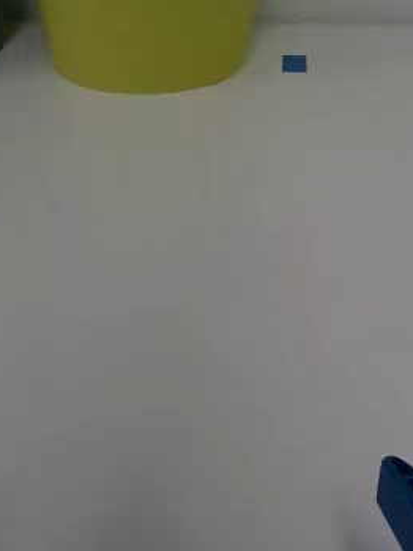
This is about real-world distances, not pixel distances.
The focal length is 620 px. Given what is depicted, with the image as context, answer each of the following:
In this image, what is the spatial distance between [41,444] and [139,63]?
309 mm

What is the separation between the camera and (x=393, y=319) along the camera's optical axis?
0.259 meters

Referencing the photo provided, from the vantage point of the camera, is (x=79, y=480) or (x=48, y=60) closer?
(x=79, y=480)

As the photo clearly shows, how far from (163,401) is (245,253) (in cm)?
9.8

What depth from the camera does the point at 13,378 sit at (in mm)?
224

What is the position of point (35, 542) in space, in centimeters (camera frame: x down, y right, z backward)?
(7.8, -5.0, -17.3)

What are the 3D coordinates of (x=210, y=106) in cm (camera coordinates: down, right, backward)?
(-11.5, 0.2, -43.1)

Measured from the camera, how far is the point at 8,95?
0.442 metres

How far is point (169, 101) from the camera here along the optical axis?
435 millimetres

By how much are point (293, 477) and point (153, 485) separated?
1.74 inches

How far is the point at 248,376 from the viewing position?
230mm

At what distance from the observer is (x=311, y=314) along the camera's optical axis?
0.852 feet

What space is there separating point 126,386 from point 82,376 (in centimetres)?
1.7

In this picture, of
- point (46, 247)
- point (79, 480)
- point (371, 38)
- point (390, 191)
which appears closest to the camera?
point (79, 480)

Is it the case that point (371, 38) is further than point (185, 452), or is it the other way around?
point (371, 38)

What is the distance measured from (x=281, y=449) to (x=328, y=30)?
46.2 centimetres

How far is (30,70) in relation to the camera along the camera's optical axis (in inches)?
19.06

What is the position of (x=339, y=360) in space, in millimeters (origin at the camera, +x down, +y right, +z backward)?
(32, 50, -239)

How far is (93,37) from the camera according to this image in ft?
1.397

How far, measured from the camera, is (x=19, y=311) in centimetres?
25.3

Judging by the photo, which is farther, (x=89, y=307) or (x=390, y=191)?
(x=390, y=191)

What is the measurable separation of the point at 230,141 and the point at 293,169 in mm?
49

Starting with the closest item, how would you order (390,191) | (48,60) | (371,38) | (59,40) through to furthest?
1. (390,191)
2. (59,40)
3. (48,60)
4. (371,38)
